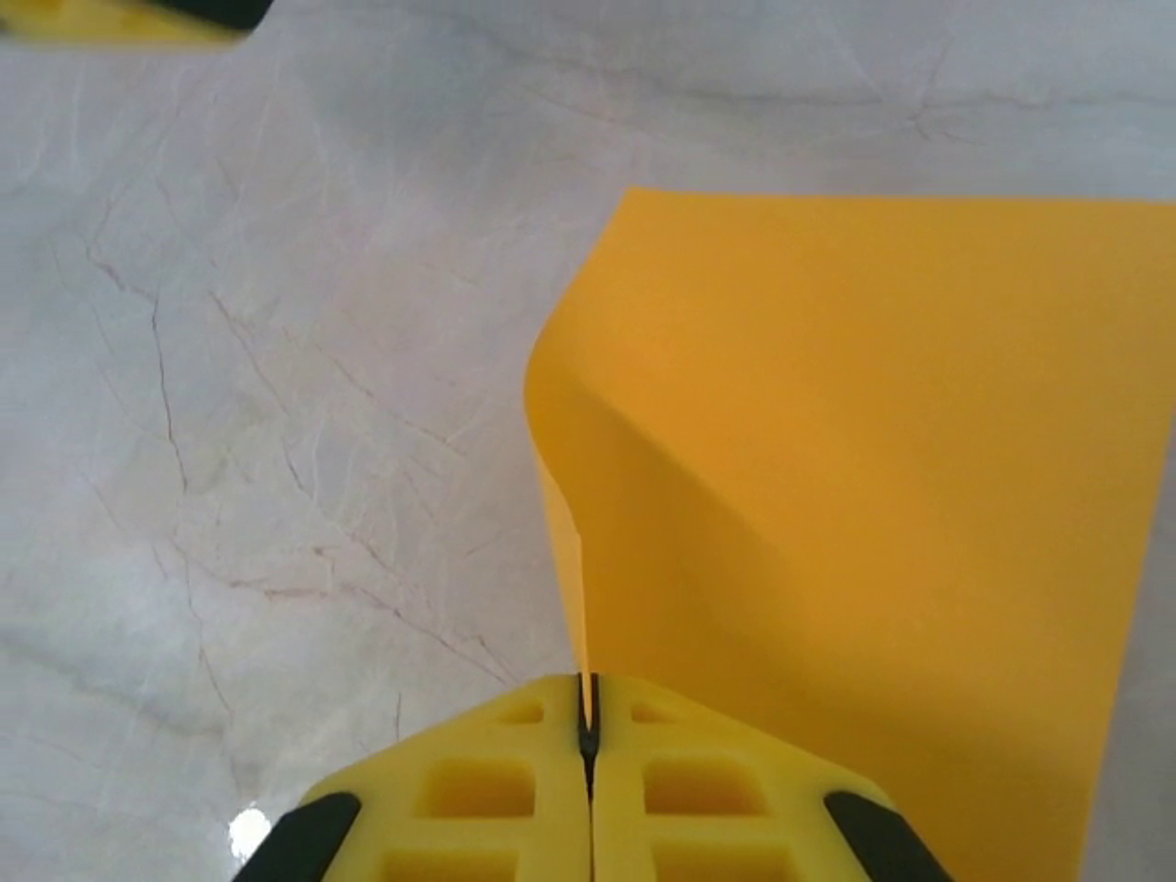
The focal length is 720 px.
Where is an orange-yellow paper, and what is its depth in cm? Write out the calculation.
Pixel: (851, 436)
Edge pixels: (552, 531), (1145, 543)
Apparent size = √((1145 − 552)² + (543 − 531)²) = 593 px
Actual size ≈ 9.7 cm
Depth = focal length × actual size ÷ apparent size = 720 × 9.7 ÷ 593 = 11.8 cm
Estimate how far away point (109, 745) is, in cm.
13.5
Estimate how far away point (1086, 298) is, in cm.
13.0
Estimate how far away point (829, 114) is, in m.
0.17
